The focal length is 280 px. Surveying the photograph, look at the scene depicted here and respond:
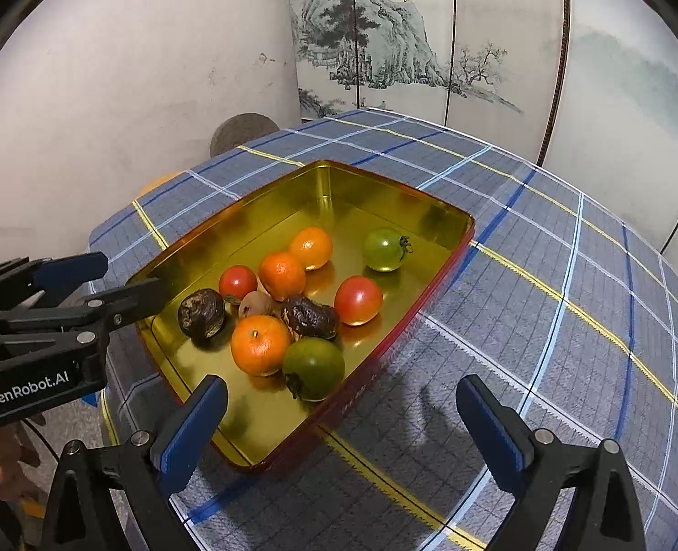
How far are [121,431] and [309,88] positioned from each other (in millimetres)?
1797

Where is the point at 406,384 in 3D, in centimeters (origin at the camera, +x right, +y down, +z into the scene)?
(4.4, 7.0, 16.8)

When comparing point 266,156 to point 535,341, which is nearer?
point 535,341

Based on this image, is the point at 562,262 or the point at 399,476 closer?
the point at 399,476

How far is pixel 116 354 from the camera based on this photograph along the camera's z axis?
7.06 inches

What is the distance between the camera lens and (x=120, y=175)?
109.1 centimetres

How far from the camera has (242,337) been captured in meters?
0.160

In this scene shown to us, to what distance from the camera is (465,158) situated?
1.349 feet

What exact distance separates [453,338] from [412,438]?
0.260ft

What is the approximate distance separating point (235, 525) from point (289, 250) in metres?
0.202

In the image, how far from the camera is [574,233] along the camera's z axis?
276 millimetres

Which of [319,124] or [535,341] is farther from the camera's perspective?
[319,124]

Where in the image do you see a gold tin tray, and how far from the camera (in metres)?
[251, 210], 0.251 metres

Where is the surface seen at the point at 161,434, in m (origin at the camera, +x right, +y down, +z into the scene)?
(-0.050, 0.043, 0.058)

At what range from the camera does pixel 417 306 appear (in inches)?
5.91

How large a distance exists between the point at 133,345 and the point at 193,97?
5.079 ft

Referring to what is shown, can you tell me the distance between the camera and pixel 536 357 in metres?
0.170

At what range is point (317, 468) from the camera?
133 millimetres
